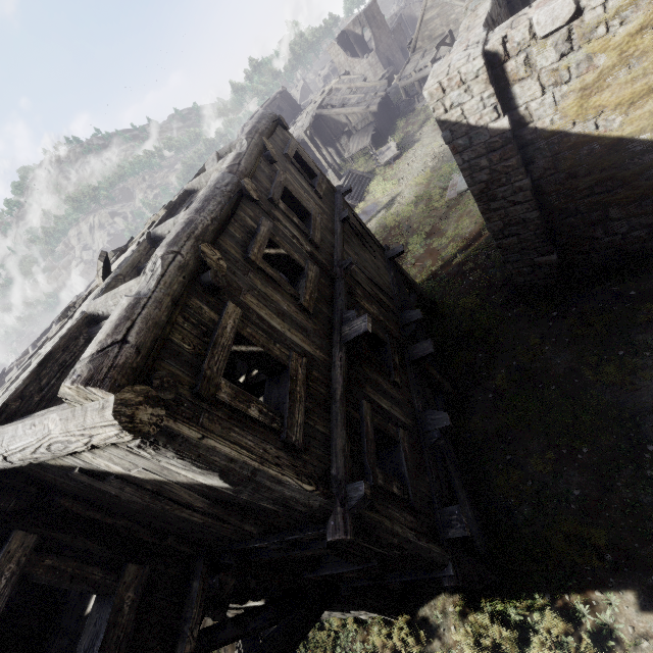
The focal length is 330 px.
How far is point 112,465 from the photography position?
10.3 feet

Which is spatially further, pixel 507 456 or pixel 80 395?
pixel 507 456

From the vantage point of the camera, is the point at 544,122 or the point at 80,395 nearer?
the point at 80,395

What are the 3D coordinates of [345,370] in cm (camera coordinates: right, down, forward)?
(30, 72, 527)

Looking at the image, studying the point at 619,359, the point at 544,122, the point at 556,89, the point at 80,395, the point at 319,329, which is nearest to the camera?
the point at 80,395

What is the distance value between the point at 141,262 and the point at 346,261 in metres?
4.08

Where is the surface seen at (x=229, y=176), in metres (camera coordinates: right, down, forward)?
(-1.66, -2.56, 5.55)

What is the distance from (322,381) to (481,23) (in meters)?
9.05

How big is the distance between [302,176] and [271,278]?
4441mm

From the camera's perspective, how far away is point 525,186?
8.14 m

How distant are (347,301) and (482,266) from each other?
942 cm

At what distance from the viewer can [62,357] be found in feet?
14.1

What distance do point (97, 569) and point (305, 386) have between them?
10.2ft

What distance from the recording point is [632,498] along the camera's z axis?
610cm

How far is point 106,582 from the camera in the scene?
3.71 meters

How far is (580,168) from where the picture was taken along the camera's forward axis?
25.0 ft

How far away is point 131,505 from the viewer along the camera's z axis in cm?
378

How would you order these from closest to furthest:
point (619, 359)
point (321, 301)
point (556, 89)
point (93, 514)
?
point (93, 514), point (321, 301), point (556, 89), point (619, 359)

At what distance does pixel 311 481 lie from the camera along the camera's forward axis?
373cm

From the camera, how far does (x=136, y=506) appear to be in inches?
149

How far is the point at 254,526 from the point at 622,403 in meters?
8.43

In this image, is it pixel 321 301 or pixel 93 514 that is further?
pixel 321 301

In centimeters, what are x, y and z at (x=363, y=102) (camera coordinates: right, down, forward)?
(363, -2185, 3186)
